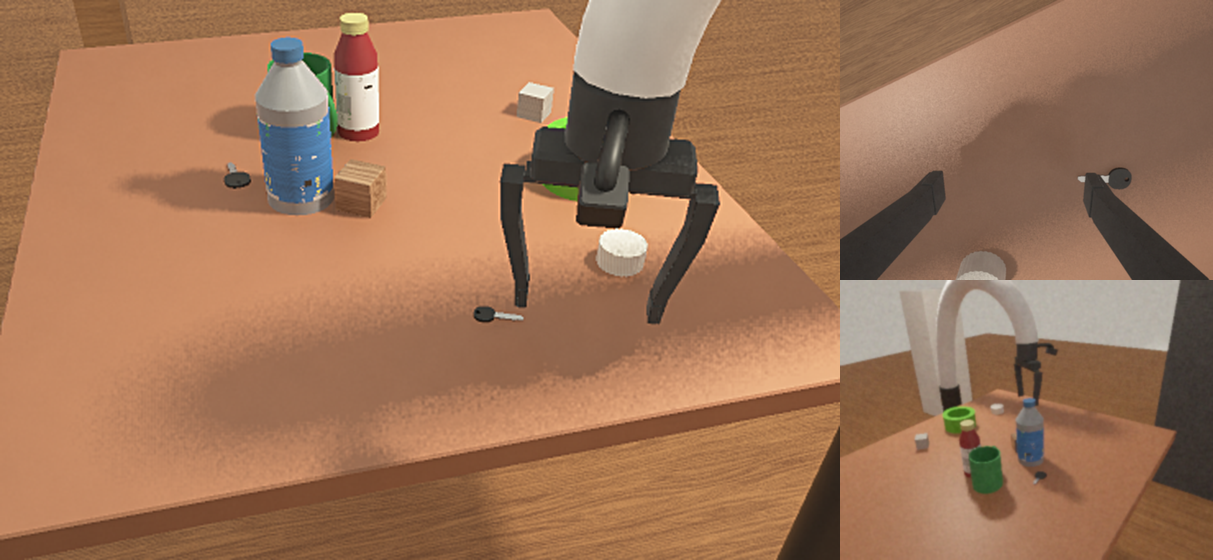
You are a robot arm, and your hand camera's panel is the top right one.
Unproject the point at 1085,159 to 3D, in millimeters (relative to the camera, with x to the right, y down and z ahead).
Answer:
(48, 16, 204)

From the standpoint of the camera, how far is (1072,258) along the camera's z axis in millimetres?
239

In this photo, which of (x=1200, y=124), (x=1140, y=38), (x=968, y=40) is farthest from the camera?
(x=968, y=40)

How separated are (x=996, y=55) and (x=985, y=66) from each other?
1.1 centimetres

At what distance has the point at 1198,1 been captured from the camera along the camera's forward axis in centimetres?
16.5

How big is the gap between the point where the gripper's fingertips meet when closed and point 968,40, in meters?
0.735

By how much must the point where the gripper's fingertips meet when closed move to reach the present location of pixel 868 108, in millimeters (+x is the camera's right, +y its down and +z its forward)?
(-112, -57, 13)

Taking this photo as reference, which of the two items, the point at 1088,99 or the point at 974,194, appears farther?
the point at 974,194

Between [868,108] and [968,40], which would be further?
[968,40]

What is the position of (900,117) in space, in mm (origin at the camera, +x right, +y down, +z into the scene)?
(-97, -18, 194)

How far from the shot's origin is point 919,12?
0.774 metres

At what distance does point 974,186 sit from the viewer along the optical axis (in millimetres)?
214

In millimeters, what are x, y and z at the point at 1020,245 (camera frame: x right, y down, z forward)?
(-5, 98, 234)

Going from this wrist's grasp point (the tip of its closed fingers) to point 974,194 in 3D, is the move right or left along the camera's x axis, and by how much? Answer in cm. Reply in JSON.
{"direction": "left", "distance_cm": 3.6}

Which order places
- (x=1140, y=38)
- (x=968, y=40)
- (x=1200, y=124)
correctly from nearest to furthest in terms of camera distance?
(x=1140, y=38), (x=1200, y=124), (x=968, y=40)

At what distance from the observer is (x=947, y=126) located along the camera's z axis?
19.6cm

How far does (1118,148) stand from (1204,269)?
0.159 metres

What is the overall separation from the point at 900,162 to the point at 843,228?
0.092m

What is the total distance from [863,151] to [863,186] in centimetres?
3.3

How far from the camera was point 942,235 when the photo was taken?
23.2 centimetres

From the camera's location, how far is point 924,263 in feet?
0.797

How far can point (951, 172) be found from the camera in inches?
8.25

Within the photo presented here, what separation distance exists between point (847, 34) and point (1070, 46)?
2.975 feet

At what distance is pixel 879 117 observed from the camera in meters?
0.194

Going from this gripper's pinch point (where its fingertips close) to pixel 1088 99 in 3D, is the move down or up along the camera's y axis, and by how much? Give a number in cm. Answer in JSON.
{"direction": "up", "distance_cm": 6.3}

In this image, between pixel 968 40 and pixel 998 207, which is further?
pixel 968 40

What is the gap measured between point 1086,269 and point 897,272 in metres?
0.186
